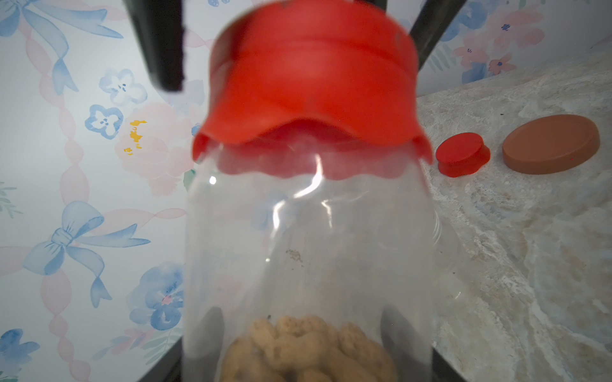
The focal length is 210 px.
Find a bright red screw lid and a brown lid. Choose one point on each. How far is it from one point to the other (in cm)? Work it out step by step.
Bright red screw lid: pixel (462, 154), depth ≈ 33.4 cm
Brown lid: pixel (555, 142), depth ≈ 26.4 cm
Difference in the image plane ≈ 6.4 cm
Depth difference = 33.4 - 26.4 = 7.0 cm
Distance = √(difference in the image plane² + depth difference²) = √(6.4² + 7.0²) = 9.5 cm
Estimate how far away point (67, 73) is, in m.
0.39
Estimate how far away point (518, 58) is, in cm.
43.4
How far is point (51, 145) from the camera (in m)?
0.39
